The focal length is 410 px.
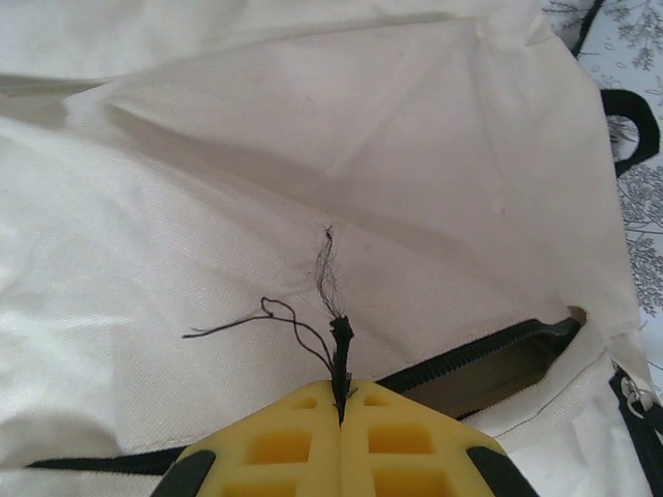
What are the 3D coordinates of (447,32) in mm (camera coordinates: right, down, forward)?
(66, -127, 237)

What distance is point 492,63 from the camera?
239 mm

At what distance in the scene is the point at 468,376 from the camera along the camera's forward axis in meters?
0.182

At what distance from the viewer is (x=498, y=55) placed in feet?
0.791

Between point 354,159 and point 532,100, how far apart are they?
116 millimetres

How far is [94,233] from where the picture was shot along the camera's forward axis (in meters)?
0.188

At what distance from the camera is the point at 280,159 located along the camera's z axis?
0.702 ft

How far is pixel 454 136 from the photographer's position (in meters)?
0.234

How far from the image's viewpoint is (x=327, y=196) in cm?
21.8

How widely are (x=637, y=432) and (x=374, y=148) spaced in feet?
0.663

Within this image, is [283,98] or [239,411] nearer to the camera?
[239,411]

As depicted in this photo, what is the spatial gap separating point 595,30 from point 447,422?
317 mm

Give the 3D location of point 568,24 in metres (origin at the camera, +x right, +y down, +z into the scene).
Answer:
(0.161, -0.154, 0.275)

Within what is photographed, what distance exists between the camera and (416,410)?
7.5cm

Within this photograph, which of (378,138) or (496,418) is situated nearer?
(496,418)

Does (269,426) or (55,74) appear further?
(55,74)

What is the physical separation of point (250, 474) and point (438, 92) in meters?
0.224

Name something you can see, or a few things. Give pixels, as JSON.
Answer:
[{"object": "black frayed thread", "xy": [334, 311]}]
